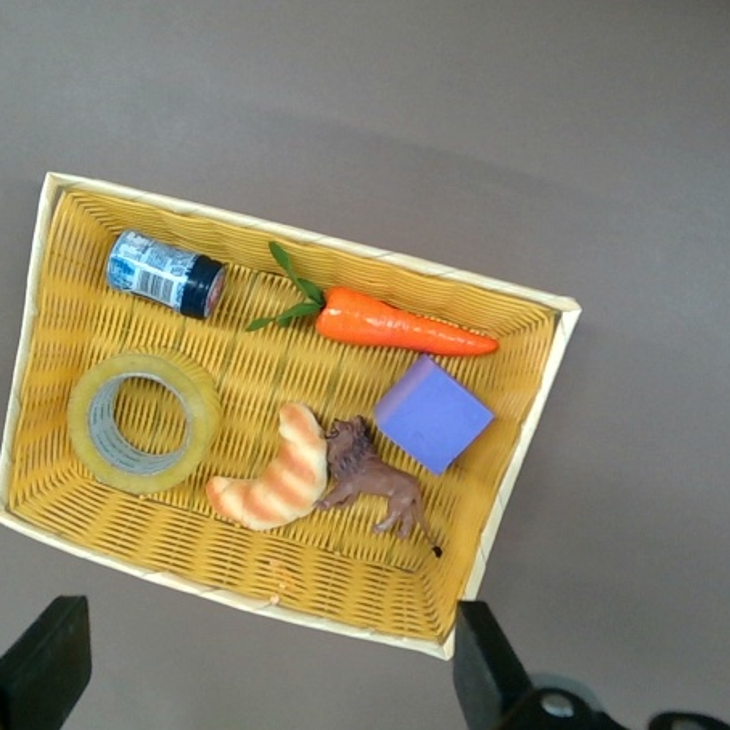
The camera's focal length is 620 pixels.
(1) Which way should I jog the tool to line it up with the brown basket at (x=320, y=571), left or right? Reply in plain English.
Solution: To bring the tool in line with the brown basket, nudge it right.
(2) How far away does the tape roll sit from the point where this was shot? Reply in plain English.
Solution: The camera is separated from the tape roll by 19.5 in.
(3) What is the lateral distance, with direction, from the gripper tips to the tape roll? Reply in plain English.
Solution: Taken left-right from the claw, the tape roll is located 5.9 in to the left.
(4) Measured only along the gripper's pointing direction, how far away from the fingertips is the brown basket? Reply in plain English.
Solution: Measured along the approach axis, the fingertips are short of the brown basket by 13.5 in.
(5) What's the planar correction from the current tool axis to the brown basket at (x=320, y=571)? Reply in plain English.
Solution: The alignment correction needed for the brown basket at (x=320, y=571) in the gripper's frame is 0.6 in to the right and 5.3 in down.
